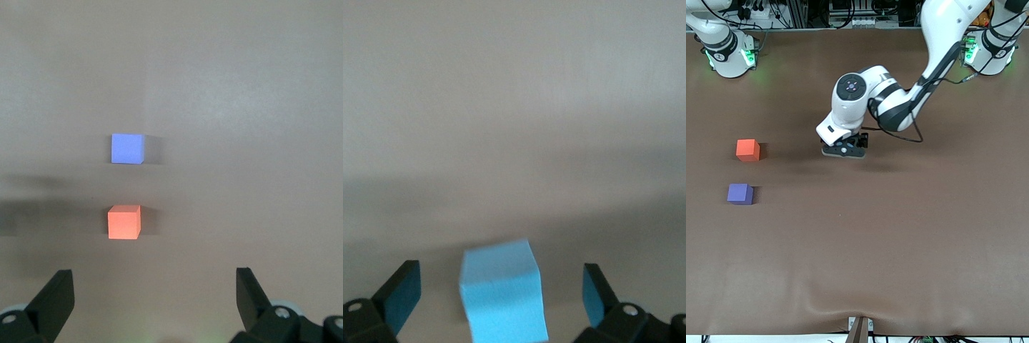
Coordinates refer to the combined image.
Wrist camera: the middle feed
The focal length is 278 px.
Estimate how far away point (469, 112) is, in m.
0.223
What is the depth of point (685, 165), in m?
0.244
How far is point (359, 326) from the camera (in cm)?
9.5
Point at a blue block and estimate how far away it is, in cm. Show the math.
Position in the image: (502, 293)
Edge pixels: (462, 299), (542, 289)
Span in pixels = √((542 - 462)² + (299 - 289)²) = 81 px
Actual span ≈ 5.4 cm
Depth = focal length × actual span / span in pixels = 278 × 5.4 / 81 = 18.5 cm
